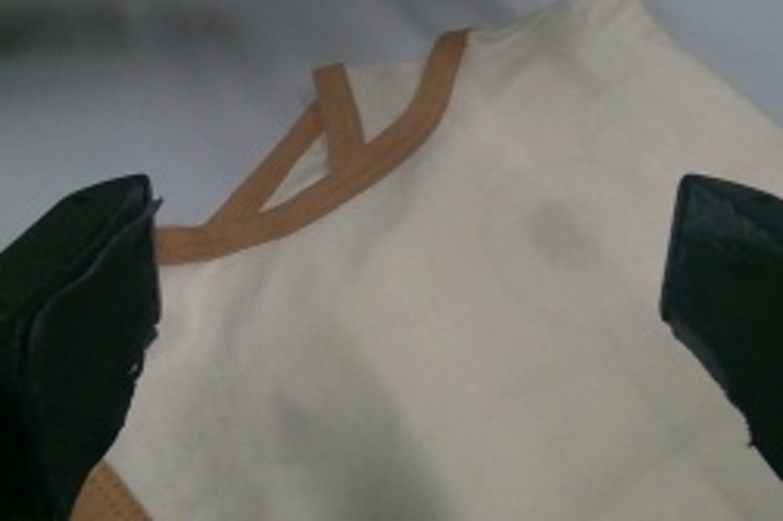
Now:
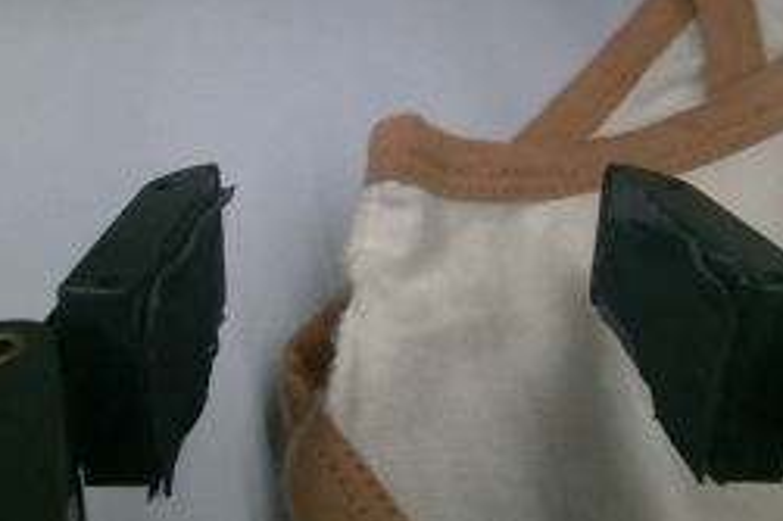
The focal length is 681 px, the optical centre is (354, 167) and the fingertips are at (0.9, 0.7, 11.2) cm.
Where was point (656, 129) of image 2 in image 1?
[299, 199]
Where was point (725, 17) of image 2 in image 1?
[340, 124]
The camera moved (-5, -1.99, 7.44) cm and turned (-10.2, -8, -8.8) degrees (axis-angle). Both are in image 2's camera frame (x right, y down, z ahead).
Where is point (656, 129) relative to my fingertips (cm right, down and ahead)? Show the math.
Same point in image 1: (299, 199)
Lens distortion: small
With the camera's turn undone = (299, 199) rotated by (10.2, 8, 8.8) degrees = (399, 76)
Parallax in x = 399 - 656 = -257 px
Pixels from centre = 399 - 354 = 45 px
Depth = (focal length * move right - pixels from centre * move ahead) / parallax = (681 * (-5) - 45 * 7.44) / (-257) = (-3405 - 334.8) / (-257) = -3739.8 / (-257) = 14.6 cm
Right of the camera = (x - centre x) * depth / focal length = (656 - 354) * 14.6 / 681 = 6.5 cm
Down from the camera = (y - centre y) * depth / focal length = (129 - 167) * 14.6 / 681 = -0.8 cm
From the fingertips = (right, down, depth) - fingertips = (6.5, -0.8, 14.6) - (0.9, 0.7, 11.2) = (5.6, -1.5, 3.4) cm
Would the fingertips close on that exact spot? no
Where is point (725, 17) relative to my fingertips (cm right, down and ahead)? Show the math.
Same point in image 1: (340, 124)
Lens distortion: small
With the camera's turn undone = (340, 124) rotated by (10.2, 8, 8.8) degrees = (453, 5)
Parallax in x = 453 - 725 = -272 px
Pixels from centre = 453 - 354 = 99 px
Depth = (focal length * move right - pixels from centre * move ahead) / parallax = (681 * (-5) - 99 * 7.44) / (-272) = (-3405 - 736.56) / (-272) = -4141.56 / (-272) = 15.2 cm
Right of the camera = (x - centre x) * depth / focal length = (725 - 354) * 15.2 / 681 = 8.3 cm
Down from the camera = (y - centre y) * depth / focal length = (17 - 167) * 15.2 / 681 = -3.3 cm
From the fingertips = (right, down, depth) - fingertips = (8.3, -3.3, 15.2) - (0.9, 0.7, 11.2) = (7.4, -4.0, 4.0) cm
Would the fingertips close on that exact spot? no
